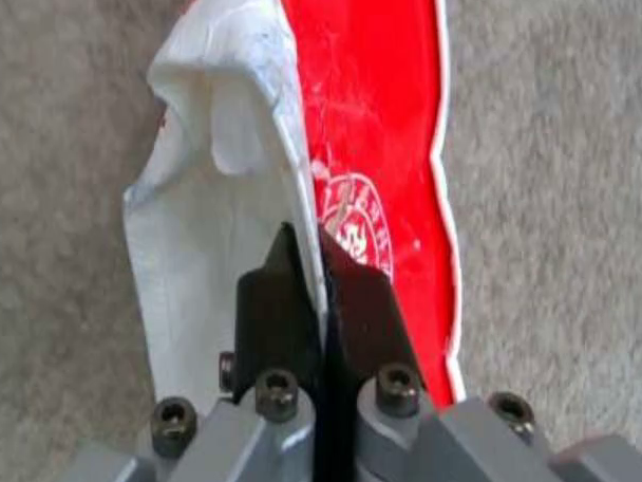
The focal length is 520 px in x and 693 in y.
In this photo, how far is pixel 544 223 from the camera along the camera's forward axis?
198 millimetres

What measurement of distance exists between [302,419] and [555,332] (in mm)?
149

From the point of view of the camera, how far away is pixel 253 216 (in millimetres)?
127

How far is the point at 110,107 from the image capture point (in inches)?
4.40

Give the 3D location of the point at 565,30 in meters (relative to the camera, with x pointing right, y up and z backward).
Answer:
(0.088, 0.057, -0.200)

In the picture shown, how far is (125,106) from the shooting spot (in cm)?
11.4

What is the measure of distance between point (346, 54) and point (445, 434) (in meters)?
0.103

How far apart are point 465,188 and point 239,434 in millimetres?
122

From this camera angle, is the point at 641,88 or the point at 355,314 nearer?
the point at 355,314

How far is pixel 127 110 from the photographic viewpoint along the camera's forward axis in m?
0.114

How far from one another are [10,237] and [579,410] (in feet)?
0.685

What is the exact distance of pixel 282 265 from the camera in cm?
11.8

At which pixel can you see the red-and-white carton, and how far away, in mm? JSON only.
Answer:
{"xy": [340, 123], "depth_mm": 159}

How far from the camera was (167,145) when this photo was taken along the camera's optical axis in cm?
12.5

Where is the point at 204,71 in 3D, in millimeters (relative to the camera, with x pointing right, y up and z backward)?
(-27, 29, -115)

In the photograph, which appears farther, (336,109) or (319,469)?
(336,109)

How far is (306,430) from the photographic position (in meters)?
0.086
